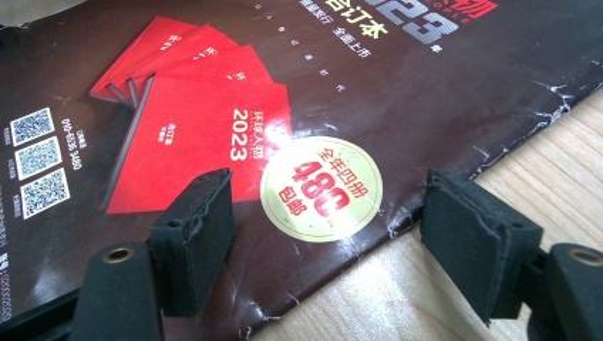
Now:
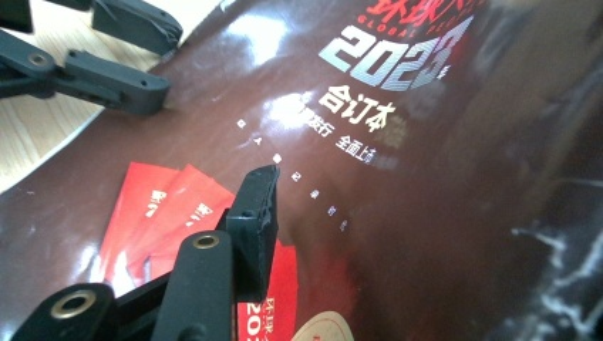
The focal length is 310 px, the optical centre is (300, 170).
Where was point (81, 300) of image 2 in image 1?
on the gripper
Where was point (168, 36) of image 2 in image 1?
out of view
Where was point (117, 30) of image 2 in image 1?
out of view
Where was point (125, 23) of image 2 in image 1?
out of view
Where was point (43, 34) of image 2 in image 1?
out of view
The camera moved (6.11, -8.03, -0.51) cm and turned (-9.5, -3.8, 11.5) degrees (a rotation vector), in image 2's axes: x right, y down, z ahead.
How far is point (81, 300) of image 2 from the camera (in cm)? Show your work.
Same point in image 1: it moves with the camera, so can't triangulate
Estimated depth ≈ 5.0 cm
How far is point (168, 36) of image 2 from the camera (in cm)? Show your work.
Same point in image 1: out of view, so can't triangulate
Estimated depth ≈ 16.3 cm
